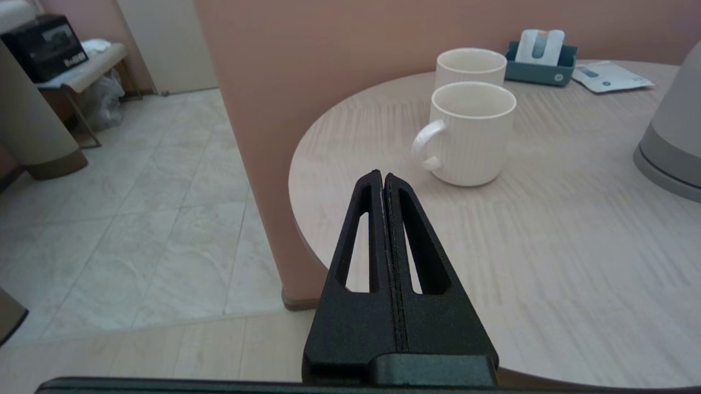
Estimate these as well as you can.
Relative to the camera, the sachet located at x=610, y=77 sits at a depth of 62.5 cm.
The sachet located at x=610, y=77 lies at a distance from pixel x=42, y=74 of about 242.7 cm.
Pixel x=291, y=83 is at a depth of 70.6 cm.
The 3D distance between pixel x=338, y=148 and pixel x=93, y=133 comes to 218.8 cm.
